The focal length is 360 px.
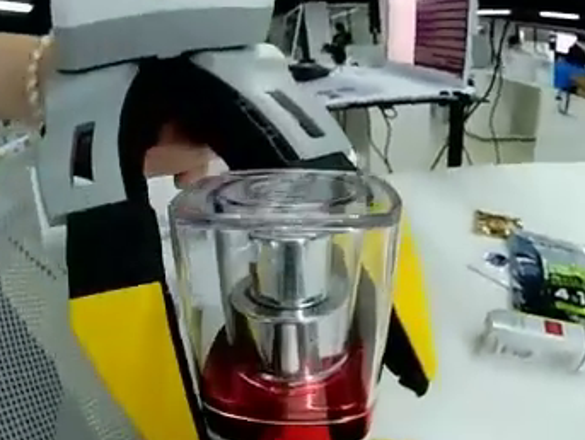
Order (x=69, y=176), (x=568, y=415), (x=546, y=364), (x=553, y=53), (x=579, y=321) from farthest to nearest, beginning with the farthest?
1. (x=553, y=53)
2. (x=579, y=321)
3. (x=546, y=364)
4. (x=568, y=415)
5. (x=69, y=176)

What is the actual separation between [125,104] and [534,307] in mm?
320

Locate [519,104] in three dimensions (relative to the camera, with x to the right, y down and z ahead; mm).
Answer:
(2336, -1297, 3097)

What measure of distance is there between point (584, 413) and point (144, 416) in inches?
10.40

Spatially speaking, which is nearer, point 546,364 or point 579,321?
point 546,364

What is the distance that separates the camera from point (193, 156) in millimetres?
142

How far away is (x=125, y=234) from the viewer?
0.078m

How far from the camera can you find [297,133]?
0.362ft

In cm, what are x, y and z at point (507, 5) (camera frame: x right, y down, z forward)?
(309.9, -333.1, 394.1)

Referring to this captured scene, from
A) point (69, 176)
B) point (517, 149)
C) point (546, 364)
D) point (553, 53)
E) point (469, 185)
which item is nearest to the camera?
point (69, 176)

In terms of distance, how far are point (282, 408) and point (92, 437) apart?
8.44 inches

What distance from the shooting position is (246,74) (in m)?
0.120

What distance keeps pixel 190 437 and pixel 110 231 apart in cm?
5.2

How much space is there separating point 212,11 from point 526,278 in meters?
0.330

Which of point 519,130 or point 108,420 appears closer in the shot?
point 108,420

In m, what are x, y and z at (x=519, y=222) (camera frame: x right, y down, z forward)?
(0.282, -0.006, 0.386)

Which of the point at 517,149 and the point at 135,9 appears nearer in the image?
the point at 135,9

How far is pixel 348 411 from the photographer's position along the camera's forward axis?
0.207ft

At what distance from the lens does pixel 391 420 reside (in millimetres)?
190

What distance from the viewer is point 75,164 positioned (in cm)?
8.6

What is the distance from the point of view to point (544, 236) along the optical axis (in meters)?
0.351

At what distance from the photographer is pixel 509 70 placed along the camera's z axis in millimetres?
2807
